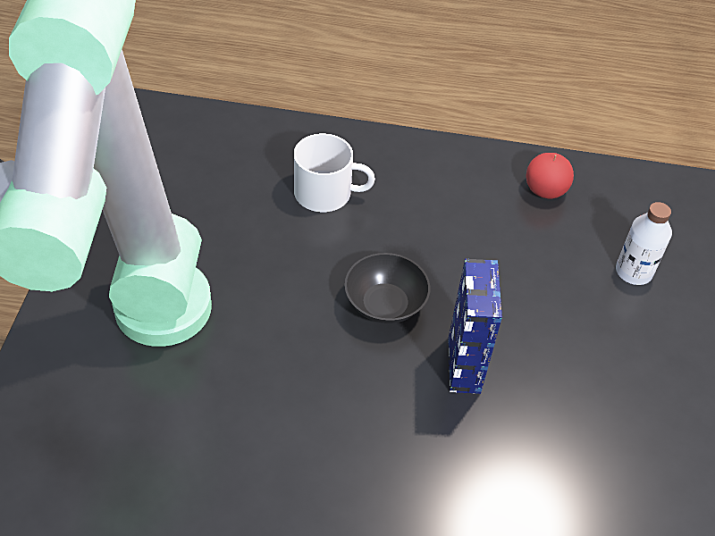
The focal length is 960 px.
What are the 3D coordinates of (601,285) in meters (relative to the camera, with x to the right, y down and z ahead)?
(0.365, 0.026, 1.443)

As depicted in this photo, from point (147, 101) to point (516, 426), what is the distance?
84.3 centimetres

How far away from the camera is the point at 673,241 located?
1507mm

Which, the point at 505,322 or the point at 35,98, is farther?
the point at 505,322

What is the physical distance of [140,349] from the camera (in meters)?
1.33

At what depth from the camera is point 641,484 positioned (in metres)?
1.24

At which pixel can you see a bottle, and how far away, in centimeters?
(645, 245), 138.1 centimeters

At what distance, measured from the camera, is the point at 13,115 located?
9.113 ft

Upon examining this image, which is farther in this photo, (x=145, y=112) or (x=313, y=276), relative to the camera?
(x=145, y=112)

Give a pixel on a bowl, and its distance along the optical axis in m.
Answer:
(387, 288), 1.414 m

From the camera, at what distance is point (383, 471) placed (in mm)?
1229

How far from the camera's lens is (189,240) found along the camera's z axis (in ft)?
4.26

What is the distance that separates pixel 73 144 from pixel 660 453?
83.1 cm

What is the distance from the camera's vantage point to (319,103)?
9.446 feet

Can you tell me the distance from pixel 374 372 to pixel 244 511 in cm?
26.4

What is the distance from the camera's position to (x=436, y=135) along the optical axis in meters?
1.64

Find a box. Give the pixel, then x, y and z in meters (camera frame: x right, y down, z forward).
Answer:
(474, 325), at (0.144, 0.071, 1.190)

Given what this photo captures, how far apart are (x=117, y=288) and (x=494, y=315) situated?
19.13 inches

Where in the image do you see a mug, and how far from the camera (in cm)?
(325, 161), 154.5 cm

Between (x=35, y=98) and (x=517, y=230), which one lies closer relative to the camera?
(x=35, y=98)

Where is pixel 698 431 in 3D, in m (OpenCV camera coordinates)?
(0.456, 0.219, 1.289)
